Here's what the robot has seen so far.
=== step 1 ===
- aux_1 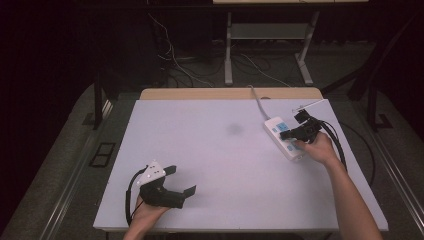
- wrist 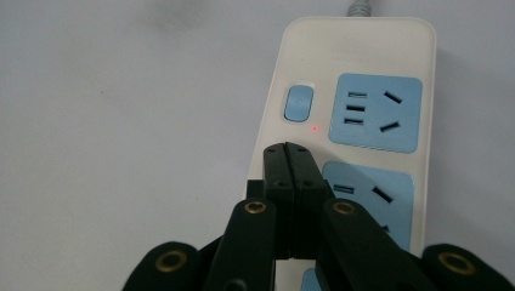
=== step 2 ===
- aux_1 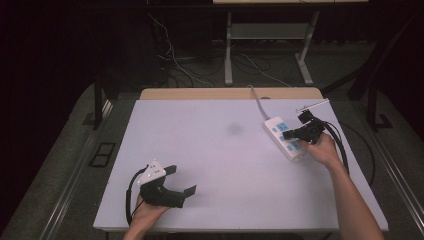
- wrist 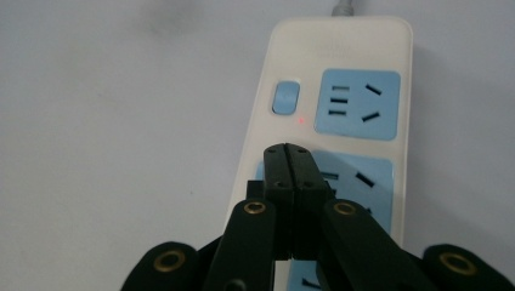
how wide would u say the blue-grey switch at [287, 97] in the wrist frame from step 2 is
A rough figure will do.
1 centimeter
